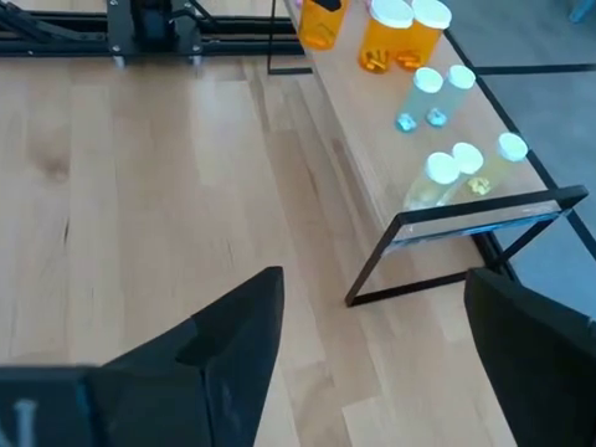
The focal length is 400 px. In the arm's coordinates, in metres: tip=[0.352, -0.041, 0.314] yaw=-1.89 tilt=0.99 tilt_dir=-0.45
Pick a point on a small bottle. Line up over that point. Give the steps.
Small bottle: pixel (426, 86)
Where the gripper would land: (276, 441)
Gap right in the picture ~ 0.097 m
Gap up in the picture ~ 0.269 m
Picture right, in the arm's axes = (cos(yaw), sin(yaw)) = (cos(-1.89), sin(-1.89)) = (-0.314, -0.949)
Picture up, in the arm's axes = (-sin(yaw), cos(yaw)) = (0.949, -0.314)
Move = gap right * picture right + gap up * picture up = 0.097 * (-0.314, -0.949) + 0.269 * (0.949, -0.314) = (0.225, -0.177) m
Goal = tip + move = (0.352, -0.041) + (0.225, -0.177) = (0.577, -0.218) m
Length of the move = sqrt(0.225**2 + (-0.177)**2) = 0.286 m
Already lined up (within 0.02 m)? 0.286 >= 0.02, so no
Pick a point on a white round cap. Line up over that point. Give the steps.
White round cap: pixel (467, 155)
Where the gripper would land: (276, 441)
Gap right in the picture ~ 0.122 m
Gap up in the picture ~ 0.186 m
Picture right, in the arm's axes = (cos(yaw), sin(yaw)) = (cos(-1.89), sin(-1.89)) = (-0.314, -0.949)
Picture up, in the arm's axes = (-sin(yaw), cos(yaw)) = (0.949, -0.314)
Move = gap right * picture right + gap up * picture up = 0.122 * (-0.314, -0.949) + 0.186 * (0.949, -0.314) = (0.138, -0.174) m
Goal = tip + move = (0.352, -0.041) + (0.138, -0.174) = (0.490, -0.215) m
Length of the move = sqrt(0.138**2 + (-0.174)**2) = 0.222 m
Already lined up (within 0.02 m)? 0.222 >= 0.02, so no
